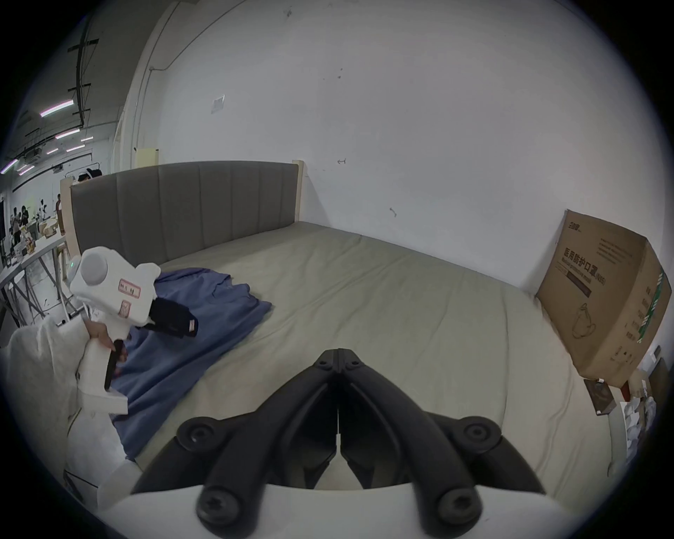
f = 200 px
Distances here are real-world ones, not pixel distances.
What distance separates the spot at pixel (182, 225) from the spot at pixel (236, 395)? 63.9 cm
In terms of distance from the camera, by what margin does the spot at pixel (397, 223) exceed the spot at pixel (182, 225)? 41.3 cm
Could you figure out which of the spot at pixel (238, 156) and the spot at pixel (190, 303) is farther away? the spot at pixel (238, 156)
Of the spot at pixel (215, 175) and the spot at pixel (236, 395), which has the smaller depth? the spot at pixel (236, 395)
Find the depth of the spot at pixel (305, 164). 109.9 cm
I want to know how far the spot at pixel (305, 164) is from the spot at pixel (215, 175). 61.0 cm
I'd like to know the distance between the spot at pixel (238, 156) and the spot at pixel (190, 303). 142.3 cm
